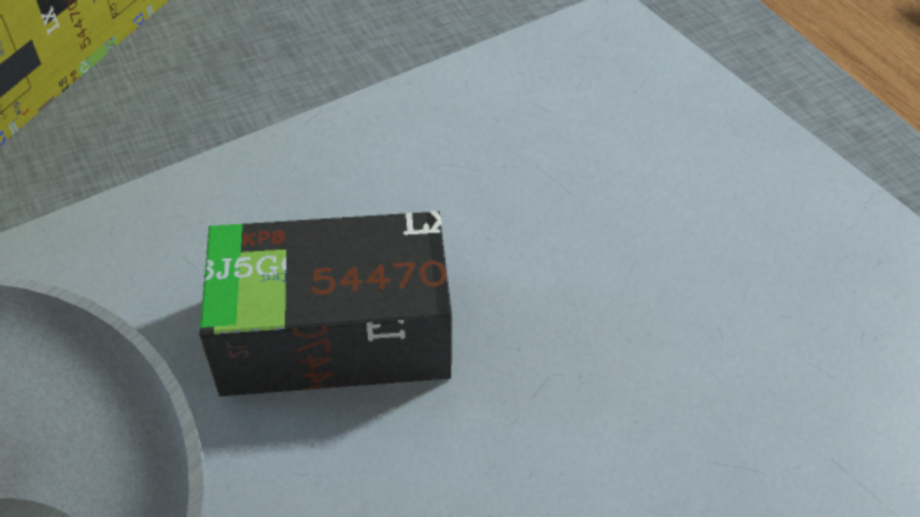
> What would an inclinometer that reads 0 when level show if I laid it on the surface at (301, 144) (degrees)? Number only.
0
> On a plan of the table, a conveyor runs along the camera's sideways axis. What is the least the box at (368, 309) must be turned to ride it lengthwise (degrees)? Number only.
6
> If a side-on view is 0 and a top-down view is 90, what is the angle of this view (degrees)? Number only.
50
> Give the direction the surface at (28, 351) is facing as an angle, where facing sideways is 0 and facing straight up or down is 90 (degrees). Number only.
18
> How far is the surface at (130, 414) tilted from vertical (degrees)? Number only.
26
